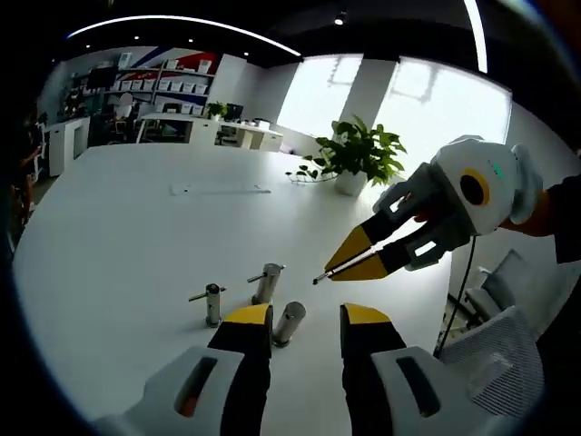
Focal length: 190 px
**How far from the camera would you say the leafy plant at (359, 159) is? (Unit: mm)**
Approx. 736 millimetres

**How far from the camera would you say the spot at (306, 235) is? (Unit: mm)**
Approx. 421 millimetres

**How far from the camera would you say the spot at (280, 112) is? (Unit: mm)**
Approx. 3912 millimetres

**How far from the camera would you say the spot at (336, 146) is? (Unit: mm)**
Approx. 742 millimetres

